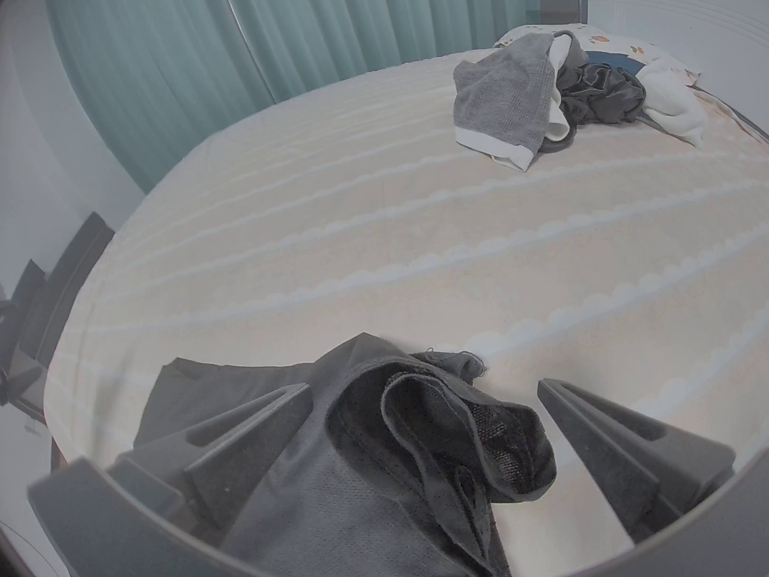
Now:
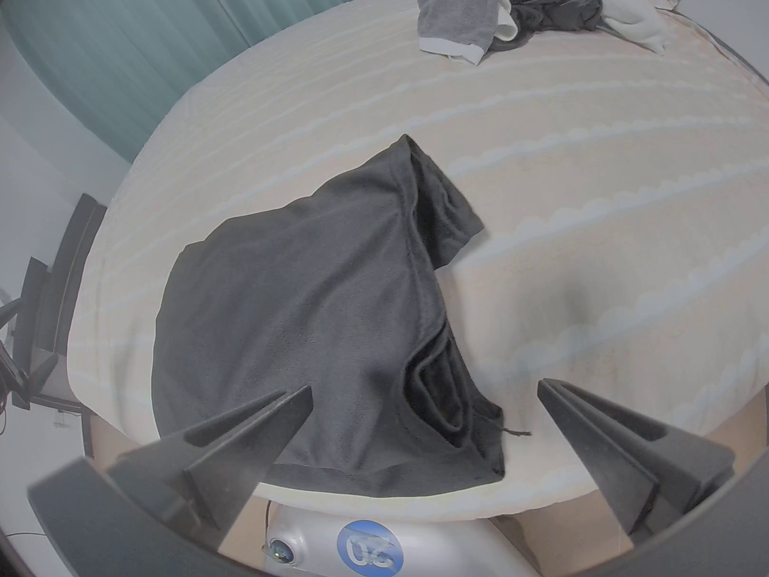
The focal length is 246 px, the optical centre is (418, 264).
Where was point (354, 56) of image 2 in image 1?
[381, 140]
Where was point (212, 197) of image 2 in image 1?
[206, 293]
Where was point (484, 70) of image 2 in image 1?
[535, 180]
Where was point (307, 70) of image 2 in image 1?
[328, 148]
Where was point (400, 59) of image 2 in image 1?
[435, 153]
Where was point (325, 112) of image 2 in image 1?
[346, 213]
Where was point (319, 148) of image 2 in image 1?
[337, 270]
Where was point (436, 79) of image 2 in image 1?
[481, 188]
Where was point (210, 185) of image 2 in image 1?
[206, 276]
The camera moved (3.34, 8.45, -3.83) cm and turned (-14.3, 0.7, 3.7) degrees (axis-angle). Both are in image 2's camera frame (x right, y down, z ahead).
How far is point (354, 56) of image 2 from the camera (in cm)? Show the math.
Match in image 1: (381, 140)
Lens distortion: too large to triangulate
Depth ≈ 34.4 cm
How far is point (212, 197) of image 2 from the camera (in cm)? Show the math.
Match in image 1: (206, 293)
Lens distortion: too large to triangulate
Depth ≈ 27.2 cm
